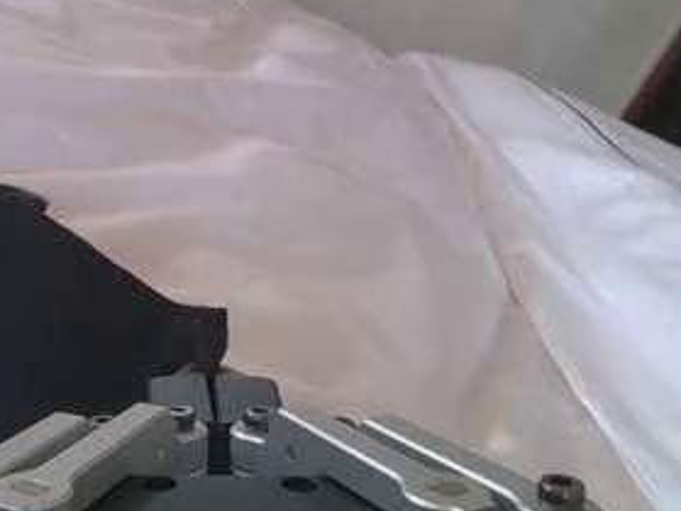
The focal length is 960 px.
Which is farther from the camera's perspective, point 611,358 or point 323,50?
point 323,50

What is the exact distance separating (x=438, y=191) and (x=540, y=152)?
0.863 feet

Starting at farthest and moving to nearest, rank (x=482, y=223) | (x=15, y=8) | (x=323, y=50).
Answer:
(x=323, y=50) > (x=482, y=223) > (x=15, y=8)

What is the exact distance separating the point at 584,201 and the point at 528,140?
0.603 feet

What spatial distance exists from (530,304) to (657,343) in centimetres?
9.9

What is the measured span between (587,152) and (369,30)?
8.476 ft

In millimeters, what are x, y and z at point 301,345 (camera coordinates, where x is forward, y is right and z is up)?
(425, -18, -39)

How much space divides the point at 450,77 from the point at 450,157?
0.502 m

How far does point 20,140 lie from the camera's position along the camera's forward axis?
46.2 cm

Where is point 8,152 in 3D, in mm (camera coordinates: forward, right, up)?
(448, -162, 49)

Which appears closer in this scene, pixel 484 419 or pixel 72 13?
pixel 484 419

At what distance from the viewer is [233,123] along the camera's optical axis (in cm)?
64.1

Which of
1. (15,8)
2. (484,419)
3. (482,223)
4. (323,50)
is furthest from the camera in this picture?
(323,50)

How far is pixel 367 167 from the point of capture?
714 millimetres

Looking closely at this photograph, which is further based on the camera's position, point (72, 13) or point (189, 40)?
point (189, 40)

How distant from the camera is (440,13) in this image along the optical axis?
3420 mm

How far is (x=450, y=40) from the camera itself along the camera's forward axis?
3448 mm

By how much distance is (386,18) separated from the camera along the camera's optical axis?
3.420 meters

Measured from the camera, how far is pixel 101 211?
1.466 ft

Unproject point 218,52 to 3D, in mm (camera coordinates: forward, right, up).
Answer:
(825, -106, 177)

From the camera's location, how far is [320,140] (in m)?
0.711

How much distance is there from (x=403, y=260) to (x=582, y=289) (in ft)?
0.729

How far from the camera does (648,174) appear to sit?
85.2 centimetres
